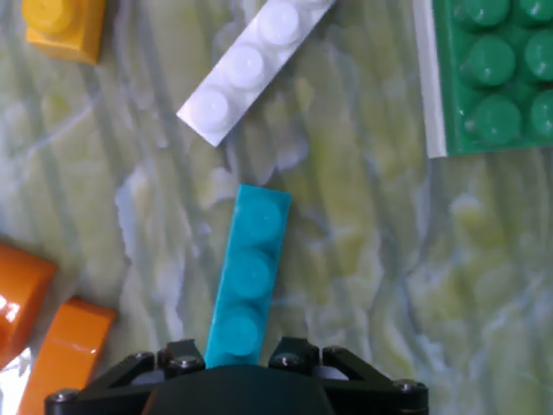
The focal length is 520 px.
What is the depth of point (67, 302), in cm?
31.9
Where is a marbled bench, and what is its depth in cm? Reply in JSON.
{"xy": [358, 287], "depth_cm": 34.7}
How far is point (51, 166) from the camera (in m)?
0.332
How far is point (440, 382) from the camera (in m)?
0.353
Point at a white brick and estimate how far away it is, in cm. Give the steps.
Pixel: (250, 67)
Endpoints: (235, 42), (275, 74)
Apparent span = sqrt((275 - 235)^2 + (74 - 42)^2) = 51 px
Actual span ≈ 3.0 cm
Distance from the camera = focal length * actual span / apparent span = 520 * 3.0 / 51 = 30.6 cm
